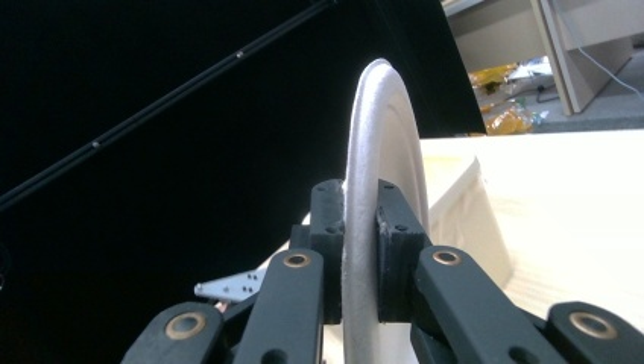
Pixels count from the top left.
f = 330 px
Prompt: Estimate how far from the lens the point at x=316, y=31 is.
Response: around 142.0 centimeters

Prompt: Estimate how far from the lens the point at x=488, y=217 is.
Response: around 31.8 centimeters

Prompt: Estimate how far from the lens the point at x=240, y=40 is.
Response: around 128.7 centimeters

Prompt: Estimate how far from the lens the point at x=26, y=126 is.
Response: around 103.5 centimeters

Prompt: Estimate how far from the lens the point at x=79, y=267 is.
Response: around 115.9 centimeters

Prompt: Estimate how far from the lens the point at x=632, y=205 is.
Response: around 34.2 centimeters

